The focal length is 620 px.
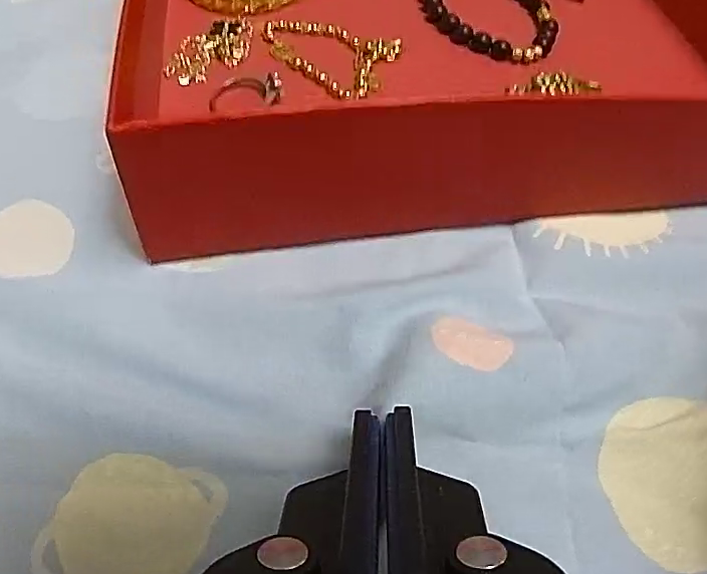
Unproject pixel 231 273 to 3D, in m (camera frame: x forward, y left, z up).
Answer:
(0.162, 0.032, 0.004)

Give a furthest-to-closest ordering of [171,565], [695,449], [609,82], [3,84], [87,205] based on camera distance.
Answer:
[609,82] → [3,84] → [87,205] → [695,449] → [171,565]

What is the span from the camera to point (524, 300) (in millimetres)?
165

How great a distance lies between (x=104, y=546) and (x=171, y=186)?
0.083 m

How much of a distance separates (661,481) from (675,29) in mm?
223

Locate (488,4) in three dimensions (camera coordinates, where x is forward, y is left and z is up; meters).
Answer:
(0.248, -0.058, 0.124)

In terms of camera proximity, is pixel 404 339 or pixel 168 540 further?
pixel 404 339

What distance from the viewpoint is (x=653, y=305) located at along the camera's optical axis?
0.549 ft

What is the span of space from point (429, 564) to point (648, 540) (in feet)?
0.266

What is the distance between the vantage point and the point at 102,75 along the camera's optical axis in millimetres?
203

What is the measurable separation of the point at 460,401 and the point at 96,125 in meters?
0.143

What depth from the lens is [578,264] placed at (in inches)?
6.80

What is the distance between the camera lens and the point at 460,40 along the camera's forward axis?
0.744ft

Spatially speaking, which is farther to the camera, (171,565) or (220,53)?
(220,53)

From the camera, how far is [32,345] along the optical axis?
0.473ft

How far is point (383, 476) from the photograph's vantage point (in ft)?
0.338

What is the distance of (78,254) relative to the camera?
0.161 meters

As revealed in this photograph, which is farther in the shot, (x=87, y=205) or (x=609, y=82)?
(x=609, y=82)

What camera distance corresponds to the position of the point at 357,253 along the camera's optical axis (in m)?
0.169

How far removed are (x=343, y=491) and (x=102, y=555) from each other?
2.44 inches

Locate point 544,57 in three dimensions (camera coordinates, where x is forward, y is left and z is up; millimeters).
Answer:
(229, -76, 92)

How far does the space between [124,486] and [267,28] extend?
17.0cm

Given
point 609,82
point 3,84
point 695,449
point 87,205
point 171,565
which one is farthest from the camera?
point 609,82
